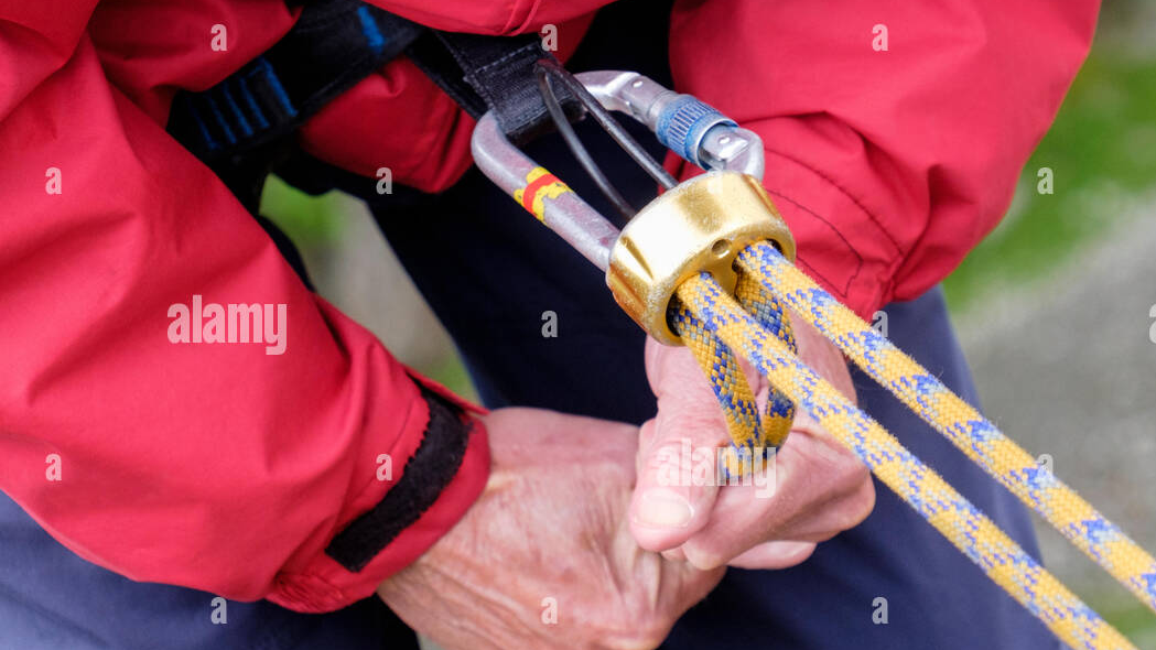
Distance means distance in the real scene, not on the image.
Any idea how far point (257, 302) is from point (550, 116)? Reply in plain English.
It's about 10.7 centimetres.
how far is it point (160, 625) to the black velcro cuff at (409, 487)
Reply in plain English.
About 9.3 centimetres, straight-line.
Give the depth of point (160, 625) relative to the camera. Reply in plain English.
Looks like 66.3 centimetres.
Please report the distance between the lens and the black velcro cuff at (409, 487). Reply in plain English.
Around 65.7 centimetres.
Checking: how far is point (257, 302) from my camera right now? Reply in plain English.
That's 62.4 centimetres.
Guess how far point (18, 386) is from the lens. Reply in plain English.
It's about 57.8 centimetres away.
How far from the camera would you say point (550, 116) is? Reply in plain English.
I'd say 63.0 centimetres.
